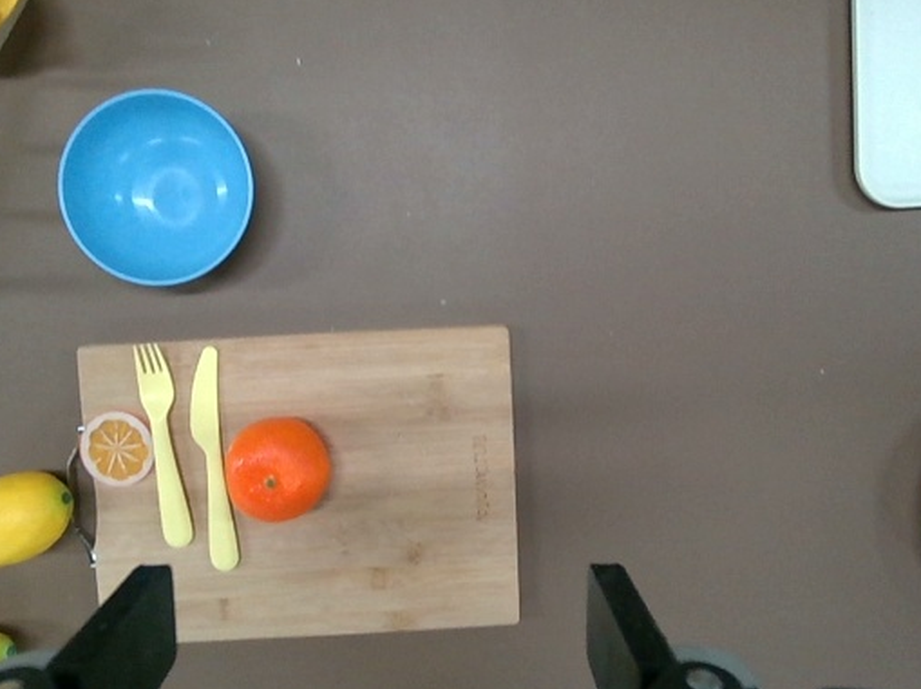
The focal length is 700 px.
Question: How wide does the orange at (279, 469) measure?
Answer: approx. 7.3 cm

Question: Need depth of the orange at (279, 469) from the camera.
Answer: approx. 48.3 cm

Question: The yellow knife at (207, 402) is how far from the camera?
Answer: approx. 53.5 cm

